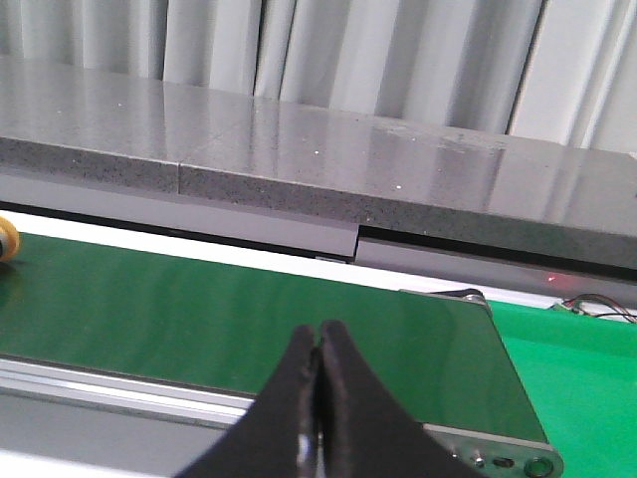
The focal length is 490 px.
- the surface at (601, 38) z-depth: 100 cm
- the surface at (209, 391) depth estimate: 28 cm
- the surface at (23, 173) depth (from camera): 61 cm
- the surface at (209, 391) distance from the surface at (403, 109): 96 cm
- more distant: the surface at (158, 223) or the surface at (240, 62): The surface at (240, 62)
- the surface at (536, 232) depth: 56 cm
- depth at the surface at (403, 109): 113 cm
